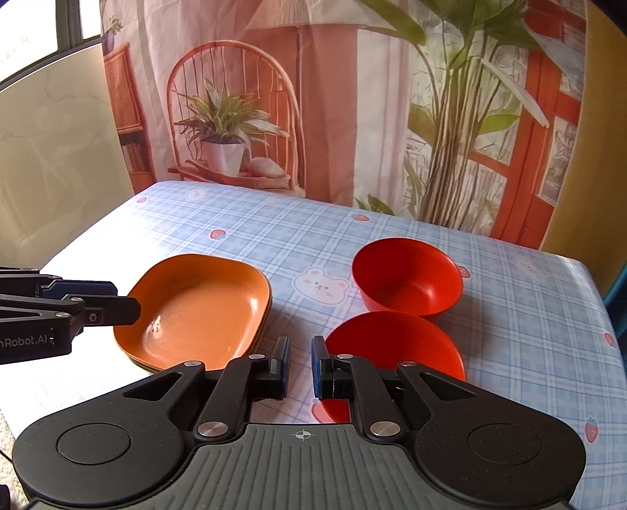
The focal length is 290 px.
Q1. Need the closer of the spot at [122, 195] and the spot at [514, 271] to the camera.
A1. spot at [514, 271]

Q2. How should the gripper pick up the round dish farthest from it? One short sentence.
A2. Pinch its rim with one finger inside and one outside, then lift it straight up without knocking the dish in front.

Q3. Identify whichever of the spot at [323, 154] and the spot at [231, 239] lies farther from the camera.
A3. spot at [323, 154]

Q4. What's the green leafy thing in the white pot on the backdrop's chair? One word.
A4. Plant

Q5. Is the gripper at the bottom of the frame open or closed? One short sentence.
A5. It's open, with a gap between the two fingertips.

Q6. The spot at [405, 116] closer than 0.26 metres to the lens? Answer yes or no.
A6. No

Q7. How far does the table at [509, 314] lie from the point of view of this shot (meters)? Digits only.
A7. 0.285

